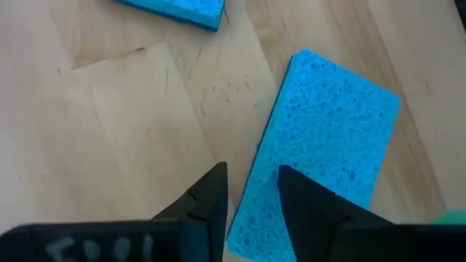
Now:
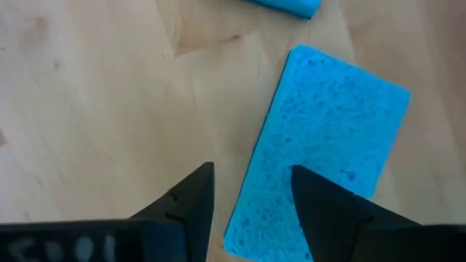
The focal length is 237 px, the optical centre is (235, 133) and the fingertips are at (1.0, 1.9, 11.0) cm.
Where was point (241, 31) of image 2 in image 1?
[146, 44]
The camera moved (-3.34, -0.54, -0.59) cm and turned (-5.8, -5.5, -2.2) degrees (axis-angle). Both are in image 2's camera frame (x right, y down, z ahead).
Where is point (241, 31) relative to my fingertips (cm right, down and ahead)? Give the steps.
Same point in image 1: (146, 44)
Lens distortion: small
With the camera's turn undone = (146, 44) rotated by (5.8, 5.5, 2.2) degrees = (172, 16)
Parallax in x = 172 - 241 = -69 px
Pixels from centre = 172 - 235 = -63 px
Depth = (focal length * move right - pixels from centre * move ahead) / parallax = (237 * (-3.34) - (-63) * (-0.59)) / (-69) = (-791.58 - 37.17) / (-69) = -828.75 / (-69) = 12.0 cm
Right of the camera = (x - centre x) * depth / focal length = (241 - 235) * 12.0 / 237 = 0.3 cm
Down from the camera = (y - centre y) * depth / focal length = (31 - 133) * 12.0 / 237 = -5.2 cm
From the fingertips = (right, down, depth) - fingertips = (0.3, -5.2, 12.0) - (1.0, 1.9, 11.0) = (-0.7, -7.1, 1.0) cm
Between the fingers? no
